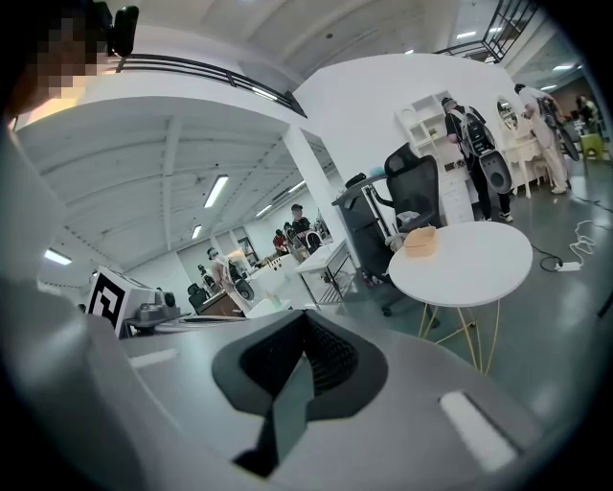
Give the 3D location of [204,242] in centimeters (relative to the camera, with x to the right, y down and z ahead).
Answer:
(-409.7, 1.6, 515.3)

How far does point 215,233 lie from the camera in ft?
16.947

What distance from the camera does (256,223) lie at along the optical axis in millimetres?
5356

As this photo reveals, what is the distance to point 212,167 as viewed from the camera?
2229 millimetres

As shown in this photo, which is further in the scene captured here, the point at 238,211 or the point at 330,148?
the point at 238,211

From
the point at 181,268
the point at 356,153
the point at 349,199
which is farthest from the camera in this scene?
the point at 181,268

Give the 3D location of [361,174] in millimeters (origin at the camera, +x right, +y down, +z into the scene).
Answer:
(861, -1049, 2043)

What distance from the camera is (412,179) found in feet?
2.892

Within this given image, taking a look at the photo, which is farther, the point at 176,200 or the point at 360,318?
the point at 176,200

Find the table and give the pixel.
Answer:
(469, 263)

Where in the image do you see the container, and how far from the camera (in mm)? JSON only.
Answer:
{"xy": [420, 240], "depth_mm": 542}

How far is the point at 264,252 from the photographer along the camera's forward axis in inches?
210.28

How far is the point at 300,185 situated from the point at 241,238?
2914 mm

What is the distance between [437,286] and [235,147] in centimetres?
290.8

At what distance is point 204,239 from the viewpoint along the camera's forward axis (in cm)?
513.6

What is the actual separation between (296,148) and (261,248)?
4059 millimetres

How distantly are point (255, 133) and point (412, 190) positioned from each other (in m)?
2.420

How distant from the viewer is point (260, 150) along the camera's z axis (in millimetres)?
2518

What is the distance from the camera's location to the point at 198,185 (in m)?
2.490
